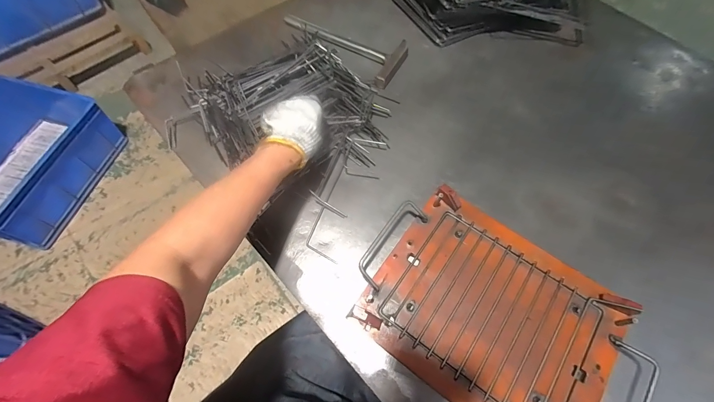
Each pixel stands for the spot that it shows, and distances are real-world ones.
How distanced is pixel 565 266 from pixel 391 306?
255mm

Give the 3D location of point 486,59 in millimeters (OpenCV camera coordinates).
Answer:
(262, -286, 668)

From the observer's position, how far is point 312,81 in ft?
1.900

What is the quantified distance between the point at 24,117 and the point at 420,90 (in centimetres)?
157.1

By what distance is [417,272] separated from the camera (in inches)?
18.39

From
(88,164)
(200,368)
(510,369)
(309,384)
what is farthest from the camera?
(88,164)

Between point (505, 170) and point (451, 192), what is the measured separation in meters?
0.132

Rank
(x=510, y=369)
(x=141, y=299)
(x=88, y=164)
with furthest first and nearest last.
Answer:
(x=88, y=164), (x=510, y=369), (x=141, y=299)

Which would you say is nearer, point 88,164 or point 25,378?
point 25,378

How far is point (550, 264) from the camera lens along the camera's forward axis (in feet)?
1.541

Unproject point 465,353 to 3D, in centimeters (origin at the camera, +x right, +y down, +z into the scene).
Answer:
(13.8, 19.4, 42.1)

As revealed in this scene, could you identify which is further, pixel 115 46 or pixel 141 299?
pixel 115 46

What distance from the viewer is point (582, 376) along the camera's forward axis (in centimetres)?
41.3

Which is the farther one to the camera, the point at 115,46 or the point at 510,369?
the point at 115,46

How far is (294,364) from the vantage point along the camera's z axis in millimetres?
512

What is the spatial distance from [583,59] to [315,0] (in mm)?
593

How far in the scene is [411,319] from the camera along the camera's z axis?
0.438 m

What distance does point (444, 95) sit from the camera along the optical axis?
62.3 centimetres

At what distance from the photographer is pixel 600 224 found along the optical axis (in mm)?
512

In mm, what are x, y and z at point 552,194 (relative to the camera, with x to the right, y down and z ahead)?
(318, -11, 535)

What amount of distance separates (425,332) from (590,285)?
245mm

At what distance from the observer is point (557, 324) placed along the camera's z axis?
437 mm

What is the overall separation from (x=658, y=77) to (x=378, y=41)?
0.597m
